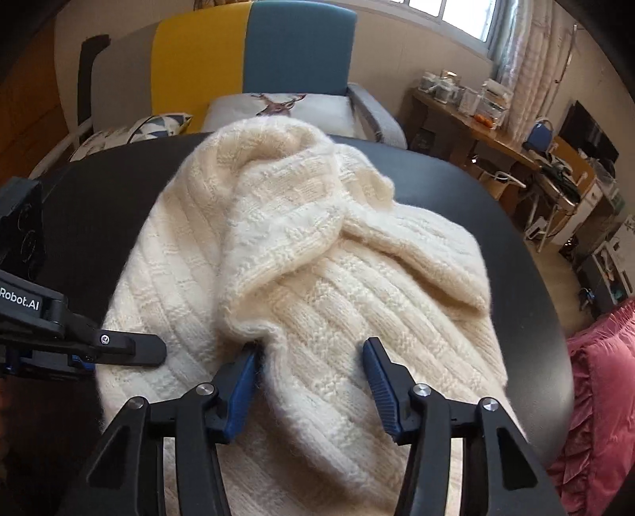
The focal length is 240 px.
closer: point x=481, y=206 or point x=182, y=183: Point x=182, y=183.
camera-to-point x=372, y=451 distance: 79 mm.
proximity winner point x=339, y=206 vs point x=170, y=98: Point x=339, y=206.
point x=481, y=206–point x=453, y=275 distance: 260 mm.
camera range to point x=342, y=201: 171 mm.
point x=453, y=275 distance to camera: 155 mm.
